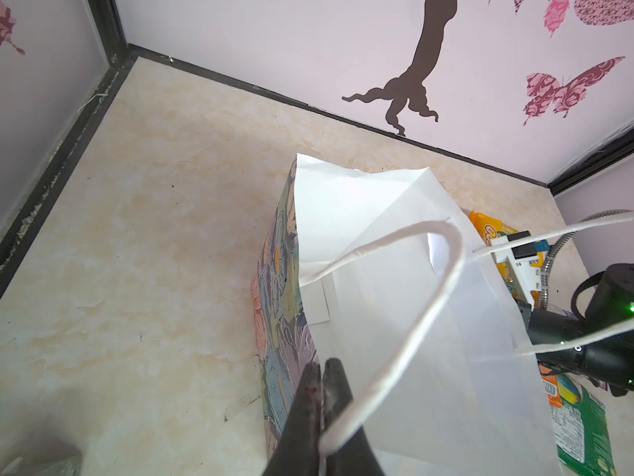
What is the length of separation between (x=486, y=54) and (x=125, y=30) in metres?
0.712

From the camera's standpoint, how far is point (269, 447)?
32.3 cm

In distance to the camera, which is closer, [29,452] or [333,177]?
[333,177]

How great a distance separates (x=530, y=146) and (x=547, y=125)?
0.067m

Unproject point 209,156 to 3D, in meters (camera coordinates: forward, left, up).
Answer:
(0.459, 0.185, 0.133)

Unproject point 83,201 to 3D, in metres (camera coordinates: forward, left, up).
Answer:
(0.369, 0.322, 0.048)

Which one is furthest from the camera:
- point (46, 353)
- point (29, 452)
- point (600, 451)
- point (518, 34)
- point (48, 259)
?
point (518, 34)

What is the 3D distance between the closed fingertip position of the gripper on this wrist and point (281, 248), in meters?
0.079

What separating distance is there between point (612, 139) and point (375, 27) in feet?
2.388

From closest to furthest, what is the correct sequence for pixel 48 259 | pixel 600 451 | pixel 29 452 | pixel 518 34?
pixel 29 452 < pixel 48 259 < pixel 600 451 < pixel 518 34

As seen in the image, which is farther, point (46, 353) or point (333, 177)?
point (46, 353)

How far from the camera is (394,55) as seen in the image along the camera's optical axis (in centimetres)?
53.3

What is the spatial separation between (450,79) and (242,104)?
0.456m

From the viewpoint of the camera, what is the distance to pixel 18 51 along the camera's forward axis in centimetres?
33.7

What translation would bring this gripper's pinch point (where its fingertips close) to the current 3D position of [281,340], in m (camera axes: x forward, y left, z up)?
(0.071, 0.022, -0.012)

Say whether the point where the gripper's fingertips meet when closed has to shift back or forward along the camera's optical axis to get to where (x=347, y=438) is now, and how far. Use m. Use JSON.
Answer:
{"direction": "back", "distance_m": 0.033}

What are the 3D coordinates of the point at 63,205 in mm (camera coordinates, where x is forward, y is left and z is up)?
(359, 340, 42)

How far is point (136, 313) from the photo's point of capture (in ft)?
1.113

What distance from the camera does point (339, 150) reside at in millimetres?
567

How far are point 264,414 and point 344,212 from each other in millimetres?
269

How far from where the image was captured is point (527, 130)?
680 millimetres

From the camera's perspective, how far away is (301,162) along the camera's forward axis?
0.169m

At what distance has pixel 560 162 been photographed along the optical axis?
30.29 inches

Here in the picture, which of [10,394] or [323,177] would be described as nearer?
[323,177]

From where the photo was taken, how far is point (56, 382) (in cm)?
29.4

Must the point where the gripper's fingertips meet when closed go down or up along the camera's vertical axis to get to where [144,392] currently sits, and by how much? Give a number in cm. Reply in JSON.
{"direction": "down", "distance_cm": 11.7}

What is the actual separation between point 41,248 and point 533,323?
0.605m
